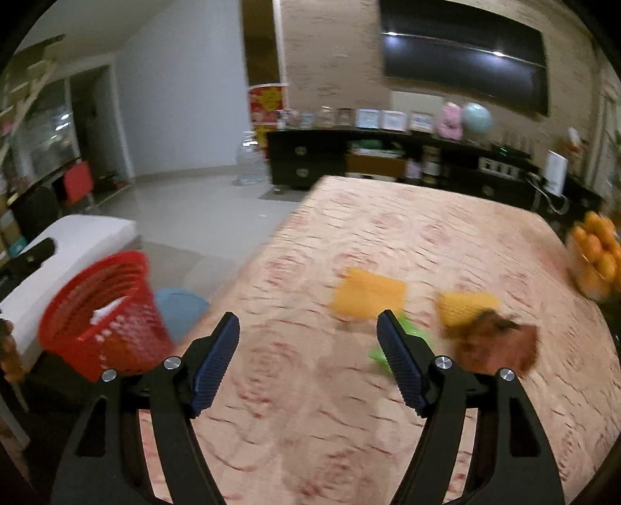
please estimate depth for the point at [183, 307]
Use a full sentence.
=> Seen from the camera, the point at [183, 307] lies at a depth of 43.6cm.
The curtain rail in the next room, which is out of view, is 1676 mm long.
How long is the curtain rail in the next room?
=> 1676 mm
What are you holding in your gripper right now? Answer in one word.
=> Nothing
I'd like the distance from the camera to the brown crumpled scrap at [501, 344]. Use a full sentence.
=> The distance between the camera and the brown crumpled scrap at [501, 344] comes out to 14.3cm.
What's the z-distance of the rose-patterned tablecloth at [388, 233] from the camera? Use a full sentence.
=> The distance between the lens and the rose-patterned tablecloth at [388, 233] is 38.8cm.
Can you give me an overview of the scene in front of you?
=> I'm looking across a covered table in a home, with a few colourful cloth-like pieces lying on it and some orange fruit at the right edge. A plastic basket stands to the left, beside something with a white top. At the back, a long dark cabinet holds framed pictures and other items beneath a wall-mounted TV.
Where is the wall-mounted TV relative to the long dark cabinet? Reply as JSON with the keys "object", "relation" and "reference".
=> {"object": "wall-mounted TV", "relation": "above", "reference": "long dark cabinet"}
